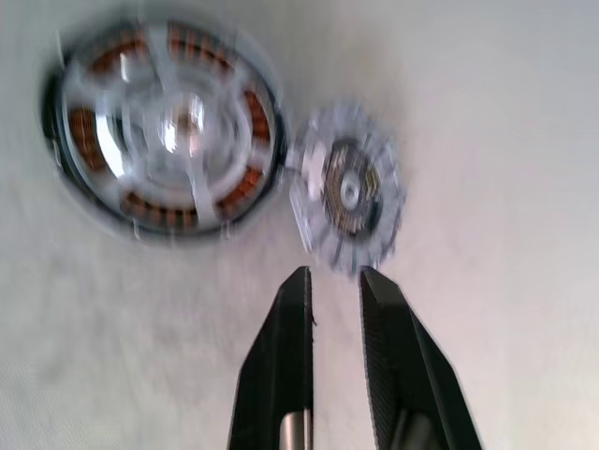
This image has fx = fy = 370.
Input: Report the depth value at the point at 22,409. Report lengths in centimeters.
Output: Approximately 11.6cm.
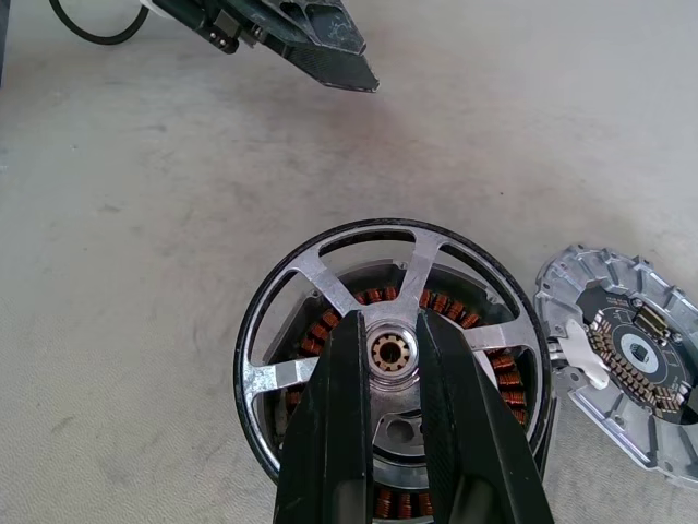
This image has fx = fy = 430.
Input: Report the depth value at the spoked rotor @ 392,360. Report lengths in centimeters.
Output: Approximately 10.5cm.
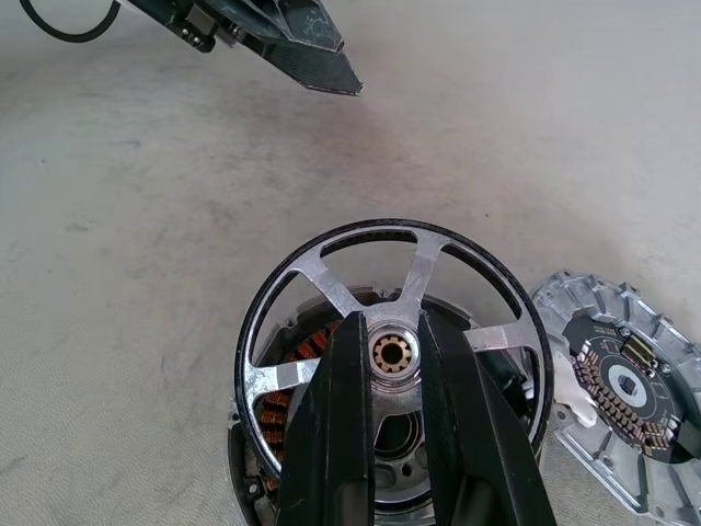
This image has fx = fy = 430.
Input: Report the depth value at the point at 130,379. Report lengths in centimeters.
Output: Approximately 15.1cm.
